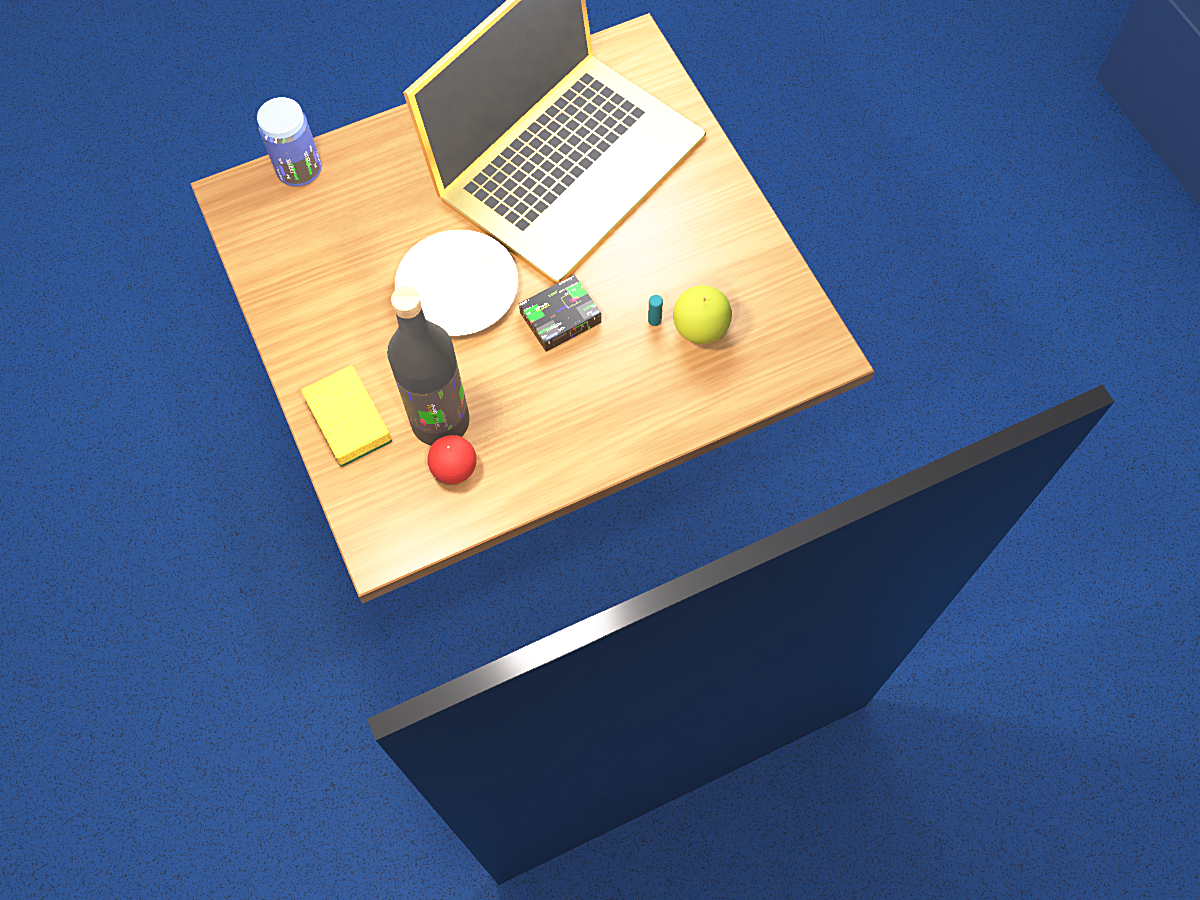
[request] Depth check: is the spot at x=10, y=828 in front of the laptop located at x=543, y=135 from the camera's point of view? Reply YES or NO.
[reply] NO.
[request] Estimate the distance from the camera to the box located at x=560, y=313. Roughly is fine.
[reply] 1.7 m.
[request] please estimate depth for the sponge located at x=346, y=415
Roughly is fine.
[reply] 1.6 m.
[request] Quick check: how far is the sponge located at x=346, y=415 from the box located at x=560, y=313? Roughly is fine.
[reply] 0.3 m.
[request] Could you estimate how far the plate located at x=460, y=279 is from the camera? Roughly is fine.
[reply] 1.7 m.
